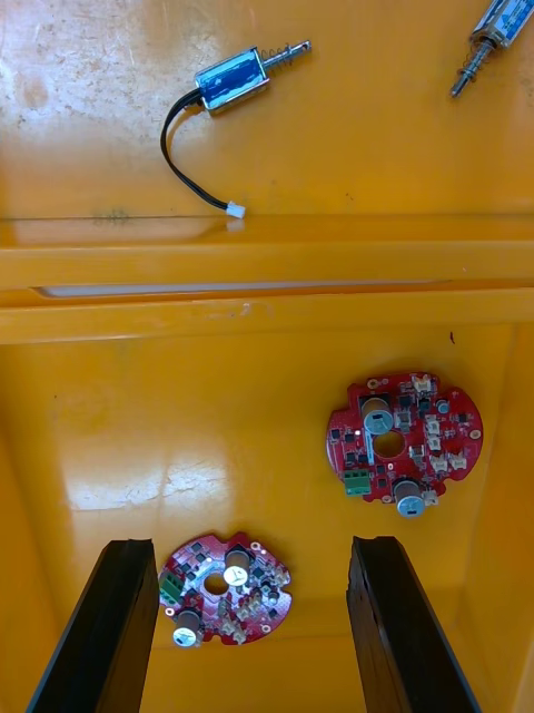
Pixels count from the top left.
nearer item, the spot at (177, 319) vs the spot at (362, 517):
the spot at (177, 319)
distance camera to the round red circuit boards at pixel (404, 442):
10.3 inches
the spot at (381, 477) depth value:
10.7 inches
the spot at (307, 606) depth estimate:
12.7 inches
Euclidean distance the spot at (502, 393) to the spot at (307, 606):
8.2 inches
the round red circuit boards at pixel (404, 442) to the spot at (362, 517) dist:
2.7 inches
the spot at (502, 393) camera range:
10.4 inches
